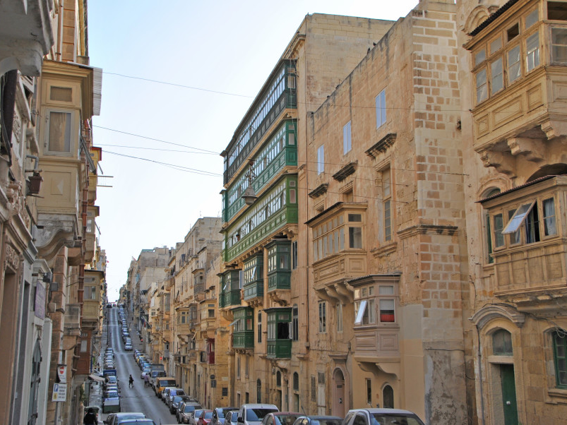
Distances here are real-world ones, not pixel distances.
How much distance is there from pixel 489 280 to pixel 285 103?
18.2 metres

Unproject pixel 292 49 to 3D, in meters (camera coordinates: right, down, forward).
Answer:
(0.47, -8.28, 32.19)

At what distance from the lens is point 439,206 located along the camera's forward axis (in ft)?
65.4

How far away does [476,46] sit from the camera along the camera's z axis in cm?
1555

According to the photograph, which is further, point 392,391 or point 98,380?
point 98,380

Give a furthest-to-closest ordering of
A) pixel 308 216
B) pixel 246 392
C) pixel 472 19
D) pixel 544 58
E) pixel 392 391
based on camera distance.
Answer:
pixel 246 392
pixel 308 216
pixel 392 391
pixel 472 19
pixel 544 58

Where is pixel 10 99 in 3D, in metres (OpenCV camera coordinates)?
(-4.12, -1.70, 9.56)

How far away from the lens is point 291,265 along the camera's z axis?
32.3m

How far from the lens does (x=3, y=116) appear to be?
9414 mm

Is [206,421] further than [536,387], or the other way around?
[206,421]

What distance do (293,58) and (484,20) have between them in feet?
54.4

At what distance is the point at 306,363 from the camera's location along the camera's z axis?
2926 centimetres

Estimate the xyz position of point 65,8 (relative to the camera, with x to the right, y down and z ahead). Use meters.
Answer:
(-7.61, -7.13, 22.10)

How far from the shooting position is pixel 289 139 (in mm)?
31848

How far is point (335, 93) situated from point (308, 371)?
12.5m

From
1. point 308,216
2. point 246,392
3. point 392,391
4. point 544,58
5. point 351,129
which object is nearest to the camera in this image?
point 544,58

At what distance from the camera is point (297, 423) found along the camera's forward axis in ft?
57.7

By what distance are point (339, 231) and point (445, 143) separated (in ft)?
17.5

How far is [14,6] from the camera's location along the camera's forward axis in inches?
199

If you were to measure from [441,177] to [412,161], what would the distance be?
1.05 m

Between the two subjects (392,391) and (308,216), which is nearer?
(392,391)

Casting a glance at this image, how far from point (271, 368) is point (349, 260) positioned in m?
15.3

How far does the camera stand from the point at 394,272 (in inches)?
817
